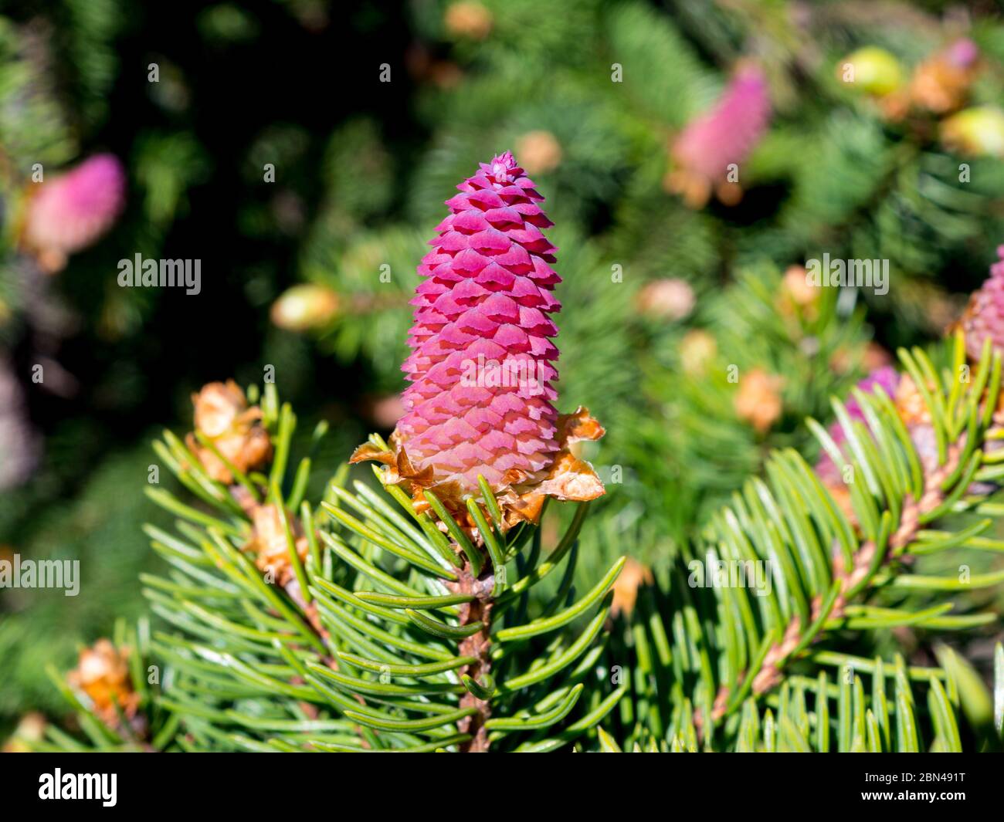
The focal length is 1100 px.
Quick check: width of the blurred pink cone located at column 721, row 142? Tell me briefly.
16 millimetres
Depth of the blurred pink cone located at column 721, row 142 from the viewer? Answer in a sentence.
Its depth is about 257 millimetres.
